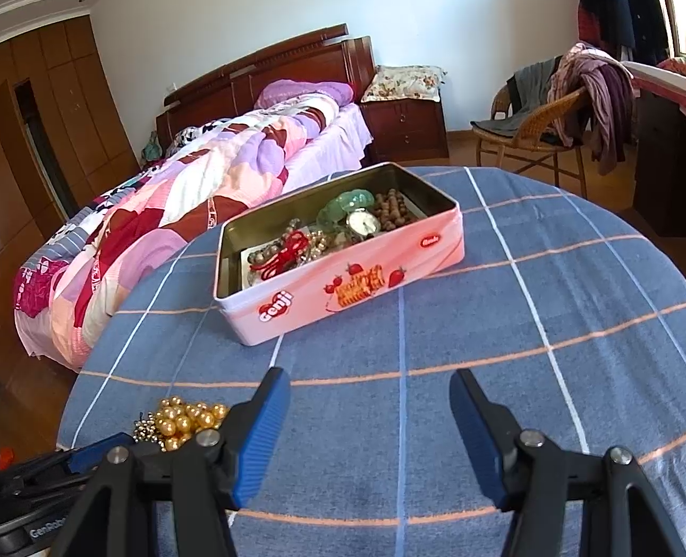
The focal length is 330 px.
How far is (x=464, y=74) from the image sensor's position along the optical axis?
6.163ft

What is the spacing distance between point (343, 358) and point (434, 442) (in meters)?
0.084

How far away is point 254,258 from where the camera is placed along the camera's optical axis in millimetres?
303

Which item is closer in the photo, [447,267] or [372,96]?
[447,267]

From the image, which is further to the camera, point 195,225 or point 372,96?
point 372,96

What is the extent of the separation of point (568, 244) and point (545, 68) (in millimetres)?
1361

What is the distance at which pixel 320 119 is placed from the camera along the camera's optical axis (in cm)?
147.1

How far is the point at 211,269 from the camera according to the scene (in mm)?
348

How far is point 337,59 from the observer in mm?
1882

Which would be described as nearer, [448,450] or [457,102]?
[448,450]

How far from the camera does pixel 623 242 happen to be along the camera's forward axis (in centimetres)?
19.8

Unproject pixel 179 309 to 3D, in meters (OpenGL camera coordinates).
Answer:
(-0.171, -0.031, -0.308)

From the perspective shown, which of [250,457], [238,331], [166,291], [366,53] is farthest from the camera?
[366,53]

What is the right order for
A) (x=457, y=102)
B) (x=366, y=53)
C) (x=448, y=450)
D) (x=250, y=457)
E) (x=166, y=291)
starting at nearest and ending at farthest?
(x=250, y=457)
(x=448, y=450)
(x=166, y=291)
(x=366, y=53)
(x=457, y=102)

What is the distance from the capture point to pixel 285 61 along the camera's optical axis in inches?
77.94

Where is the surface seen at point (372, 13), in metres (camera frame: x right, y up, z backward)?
(0.171, 1.894, -1.742)

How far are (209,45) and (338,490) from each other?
3090 millimetres

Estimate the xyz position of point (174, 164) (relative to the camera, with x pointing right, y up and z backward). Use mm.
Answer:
(-680, 458, -1127)

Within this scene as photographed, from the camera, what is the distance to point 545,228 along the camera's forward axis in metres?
0.246

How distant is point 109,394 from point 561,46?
279.3 centimetres

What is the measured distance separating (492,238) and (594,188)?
1.645m

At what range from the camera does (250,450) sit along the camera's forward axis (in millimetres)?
76

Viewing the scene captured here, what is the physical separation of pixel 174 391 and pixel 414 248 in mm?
217
